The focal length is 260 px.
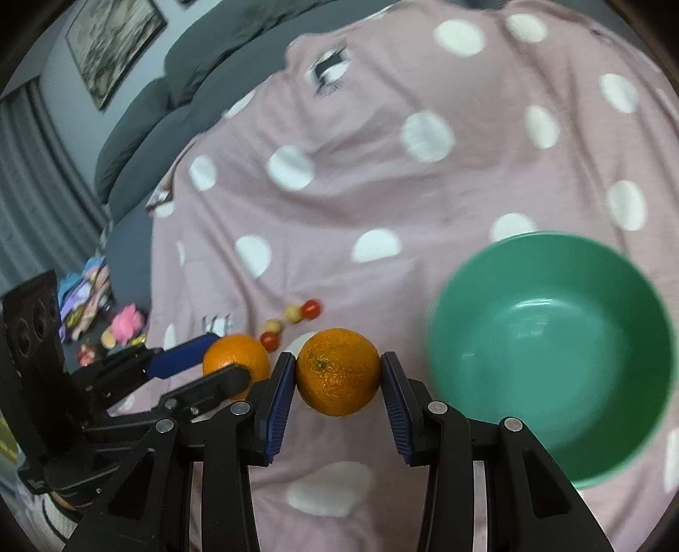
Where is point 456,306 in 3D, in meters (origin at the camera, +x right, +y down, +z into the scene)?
(0.094, 0.012, 0.193)

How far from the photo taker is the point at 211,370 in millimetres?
141

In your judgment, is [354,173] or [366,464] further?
[354,173]

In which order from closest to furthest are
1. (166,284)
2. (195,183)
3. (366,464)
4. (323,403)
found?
(323,403), (366,464), (195,183), (166,284)

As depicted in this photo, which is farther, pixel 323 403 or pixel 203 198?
pixel 203 198

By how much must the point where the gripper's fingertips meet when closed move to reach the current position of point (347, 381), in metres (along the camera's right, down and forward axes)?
(0.003, 0.001, -0.026)

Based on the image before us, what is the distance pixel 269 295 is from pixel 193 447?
34.5cm

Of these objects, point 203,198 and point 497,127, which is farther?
point 203,198

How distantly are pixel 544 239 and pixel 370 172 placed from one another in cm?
24.1

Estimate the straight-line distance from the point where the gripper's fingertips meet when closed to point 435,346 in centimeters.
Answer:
7.2

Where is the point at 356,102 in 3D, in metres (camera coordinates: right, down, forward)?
(0.025, -0.254, 0.287)

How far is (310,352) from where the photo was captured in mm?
114

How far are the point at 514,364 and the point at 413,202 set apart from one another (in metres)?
0.252

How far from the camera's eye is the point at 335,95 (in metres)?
0.291

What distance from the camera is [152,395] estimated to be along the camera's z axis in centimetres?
39.2

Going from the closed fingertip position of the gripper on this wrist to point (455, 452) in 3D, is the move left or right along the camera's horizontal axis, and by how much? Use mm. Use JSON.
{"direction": "right", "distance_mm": 31}

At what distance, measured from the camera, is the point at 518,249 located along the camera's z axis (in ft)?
0.636

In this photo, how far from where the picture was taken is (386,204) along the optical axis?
35.8 centimetres

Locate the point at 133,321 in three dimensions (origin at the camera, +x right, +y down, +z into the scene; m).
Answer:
(-0.638, 0.094, 0.630)

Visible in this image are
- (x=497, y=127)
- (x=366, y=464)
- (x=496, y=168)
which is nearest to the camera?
(x=366, y=464)

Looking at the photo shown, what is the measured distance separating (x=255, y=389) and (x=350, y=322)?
24.1cm

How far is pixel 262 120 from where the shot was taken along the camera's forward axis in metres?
0.336

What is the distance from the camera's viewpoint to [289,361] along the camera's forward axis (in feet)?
0.370

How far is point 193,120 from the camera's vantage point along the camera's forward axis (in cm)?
49.6

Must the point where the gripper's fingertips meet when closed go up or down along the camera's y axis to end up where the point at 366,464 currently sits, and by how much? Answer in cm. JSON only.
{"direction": "down", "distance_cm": 10.9}

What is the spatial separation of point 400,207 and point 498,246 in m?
0.187
